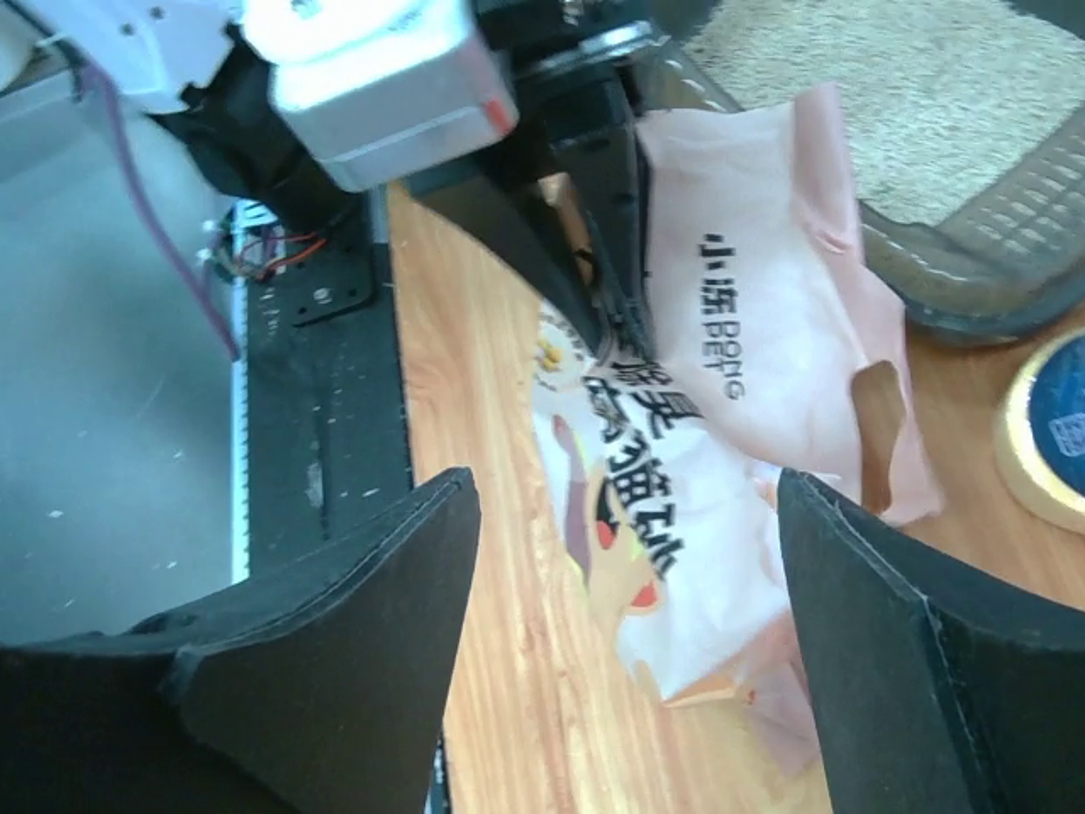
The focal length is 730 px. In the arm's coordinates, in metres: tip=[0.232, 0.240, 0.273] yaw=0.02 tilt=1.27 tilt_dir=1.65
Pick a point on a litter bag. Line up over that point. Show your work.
Litter bag: pixel (672, 433)
Going straight down, the gripper lands at: (675, 565)
Gap right in the picture ≈ 0.000 m
Gap up in the picture ≈ 0.045 m
Picture right, in the arm's axes = (cos(yaw), sin(yaw)) = (cos(0.02), sin(0.02)) = (1.000, 0.020)
Picture up, in the arm's axes = (-sin(yaw), cos(yaw)) = (-0.020, 1.000)
Move = gap right · picture right + gap up · picture up = 0.000 · (1.000, 0.020) + 0.045 · (-0.020, 1.000) = (-0.001, 0.045) m
Goal = tip + move = (0.232, 0.240) + (-0.001, 0.045) = (0.231, 0.285) m
Length of the move = √((-0.001)² + 0.045²) = 0.045 m
Lined up already (within 0.02 m)? 0.045 ≥ 0.02, so no
